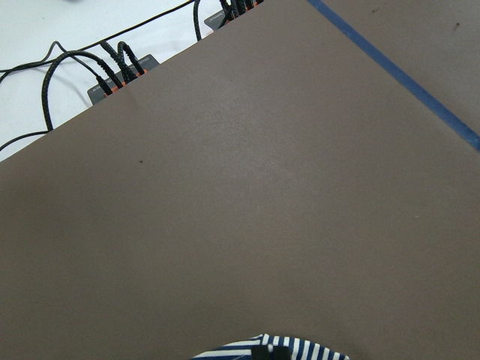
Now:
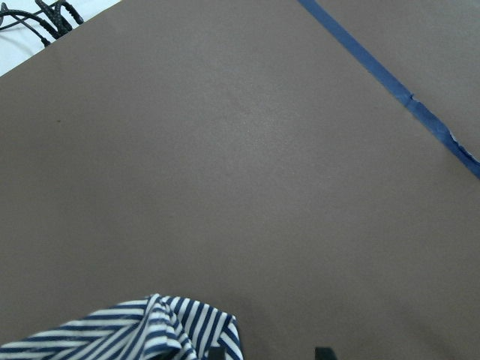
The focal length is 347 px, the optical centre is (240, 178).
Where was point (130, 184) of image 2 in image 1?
[222, 224]
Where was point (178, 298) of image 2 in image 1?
[288, 338]
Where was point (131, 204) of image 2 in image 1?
[225, 243]
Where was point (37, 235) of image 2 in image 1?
[130, 275]
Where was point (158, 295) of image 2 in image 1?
[268, 335]
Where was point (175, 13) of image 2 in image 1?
[246, 60]
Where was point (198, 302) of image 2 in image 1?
[309, 341]
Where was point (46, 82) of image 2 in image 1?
[122, 123]
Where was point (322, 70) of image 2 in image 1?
[396, 116]
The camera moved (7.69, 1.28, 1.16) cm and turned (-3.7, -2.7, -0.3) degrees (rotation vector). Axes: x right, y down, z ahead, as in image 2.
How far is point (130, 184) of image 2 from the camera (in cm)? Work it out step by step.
In image 1: (222, 224)
Lens distortion: small
Corrected for the turn = (222, 224) rotated by (3.7, 2.7, 0.3) degrees = (238, 201)
Disparity in x = 238 − 130 = 108 px
Pixels from centre = 238 − 240 = -2 px
Depth = (focal length × move right − pixels from centre × move ahead) / disparity = (347 × 7.69 − (-2) × 1.16) / 108 = (2668.43 − (-2.32)) / 108 = 2670.75 / 108 = 24.7 cm
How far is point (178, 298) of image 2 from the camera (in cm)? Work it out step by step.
In image 1: (288, 338)
Lens distortion: small
Corrected for the turn = (288, 338) rotated by (3.7, 2.7, 0.3) degrees = (302, 313)
Disparity in x = 302 − 178 = 124 px
Pixels from centre = 302 − 240 = 62 px
Depth = (focal length × move right − pixels from centre × move ahead) / disparity = (347 × 7.69 − 62 × 1.16) / 124 = (2668.43 − 71.92) / 124 = 2596.51 / 124 = 20.9 cm
